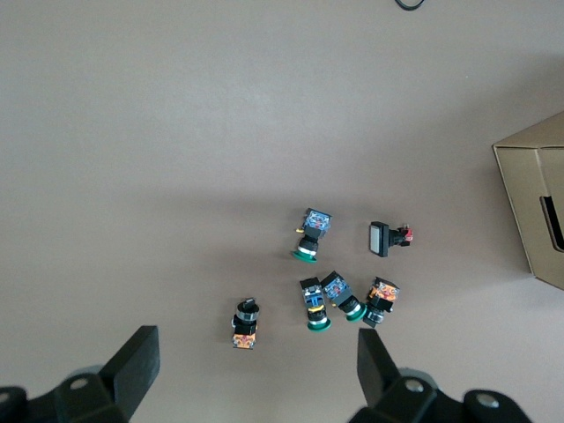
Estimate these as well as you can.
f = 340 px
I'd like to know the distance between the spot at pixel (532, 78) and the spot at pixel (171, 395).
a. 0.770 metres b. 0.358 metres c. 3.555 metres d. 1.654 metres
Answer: a. 0.770 metres
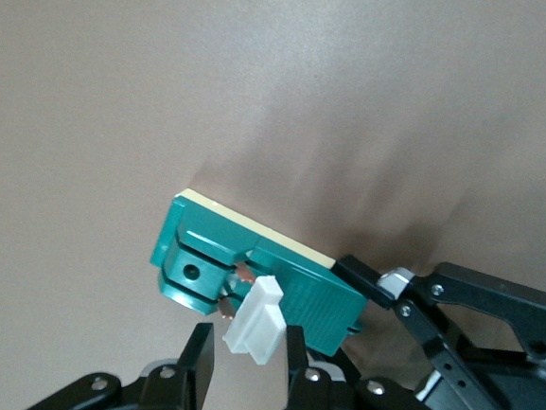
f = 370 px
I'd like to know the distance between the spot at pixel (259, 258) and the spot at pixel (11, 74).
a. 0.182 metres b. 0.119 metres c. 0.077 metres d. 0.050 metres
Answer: a. 0.182 metres
